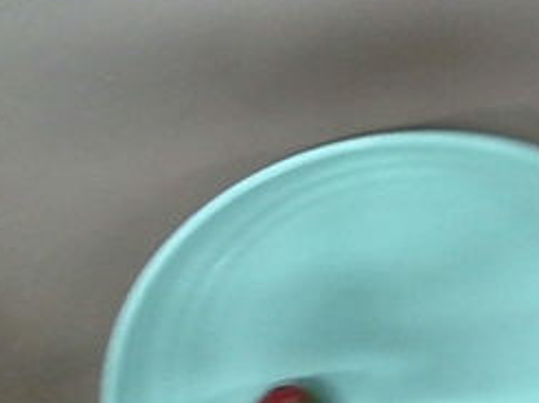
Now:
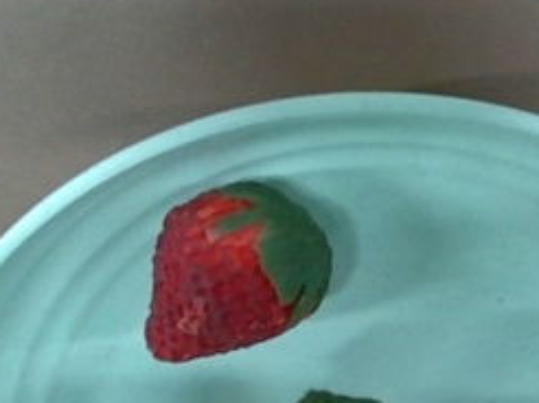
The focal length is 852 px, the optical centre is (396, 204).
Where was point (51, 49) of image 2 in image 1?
[181, 121]
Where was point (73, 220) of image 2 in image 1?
[208, 229]
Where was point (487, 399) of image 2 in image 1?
[488, 328]
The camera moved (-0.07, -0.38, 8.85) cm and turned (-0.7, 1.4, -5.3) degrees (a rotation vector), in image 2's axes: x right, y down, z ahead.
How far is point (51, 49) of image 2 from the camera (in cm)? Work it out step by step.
Same point in image 1: (181, 121)
Lens distortion: small
With the camera's turn undone = (181, 121) rotated by (0.7, -1.4, 5.3) degrees = (168, 89)
Disparity in x = 168 - 51 = 117 px
Pixels from centre = 168 - 396 = -228 px
Depth = (focal length * move right - pixels from centre * move ahead) / disparity = (852 * (-0.07) - (-228) * 8.85) / 117 = (-59.64 - (-2017.8)) / 117 = 1958.16 / 117 = 16.7 cm
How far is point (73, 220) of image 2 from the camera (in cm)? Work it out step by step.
Same point in image 1: (208, 229)
Lens distortion: small
With the camera's turn undone = (208, 229) rotated by (0.7, -1.4, 5.3) degrees = (185, 200)
Disparity in x = 185 - 73 = 112 px
Pixels from centre = 185 - 396 = -211 px
Depth = (focal length * move right - pixels from centre * move ahead) / disparity = (852 * (-0.07) - (-211) * 8.85) / 112 = (-59.64 - (-1867.35)) / 112 = 1807.71 / 112 = 16.1 cm
